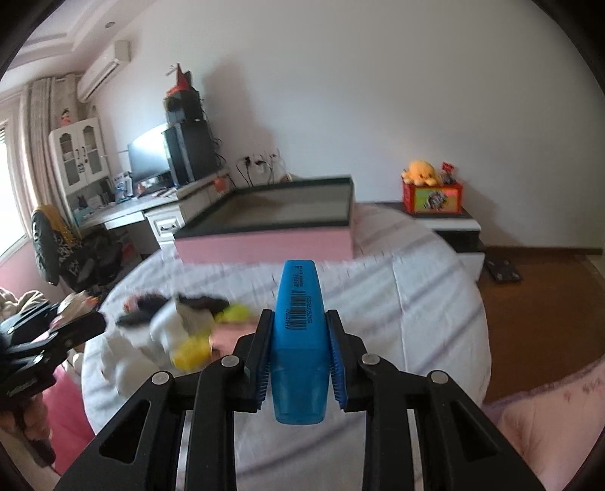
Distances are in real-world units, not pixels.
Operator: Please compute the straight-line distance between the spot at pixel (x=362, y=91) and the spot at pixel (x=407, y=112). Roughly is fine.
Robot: 0.27 metres
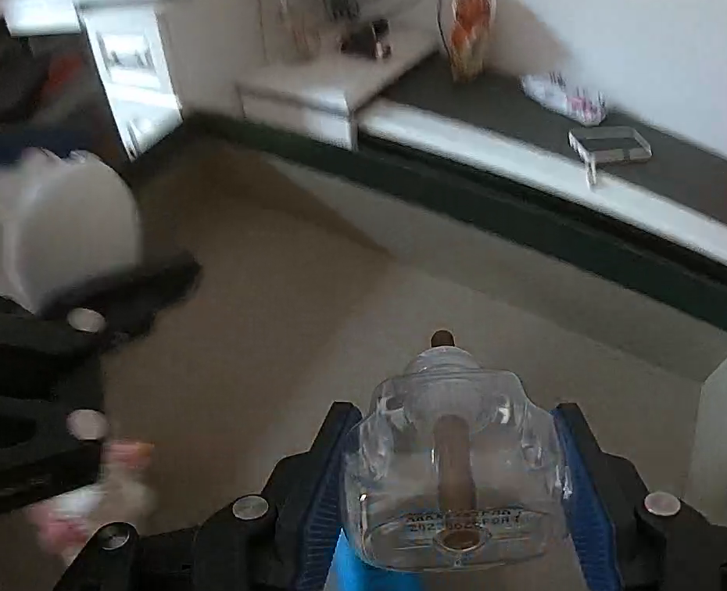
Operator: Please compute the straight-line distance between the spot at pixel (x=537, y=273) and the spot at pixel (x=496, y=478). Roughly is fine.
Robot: 0.12 metres
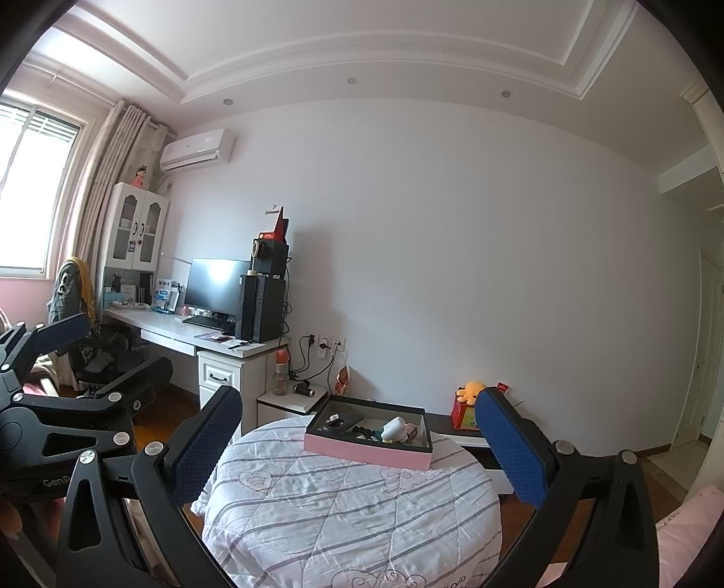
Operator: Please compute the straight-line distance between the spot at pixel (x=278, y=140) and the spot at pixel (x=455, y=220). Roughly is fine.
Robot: 1.46 metres
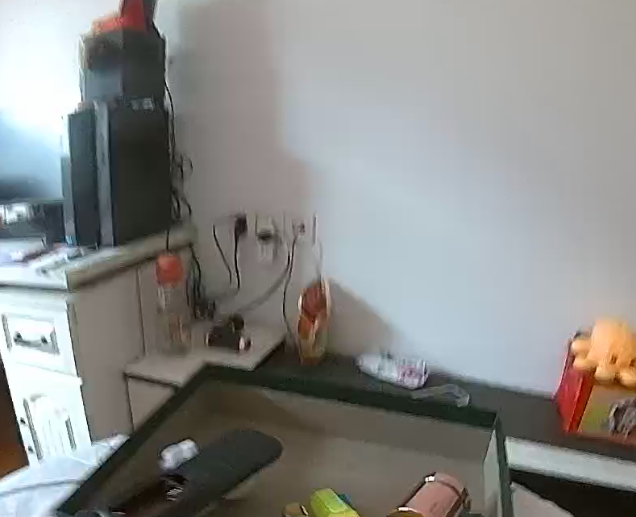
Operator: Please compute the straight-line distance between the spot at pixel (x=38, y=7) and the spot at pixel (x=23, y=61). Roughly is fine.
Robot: 0.22 metres
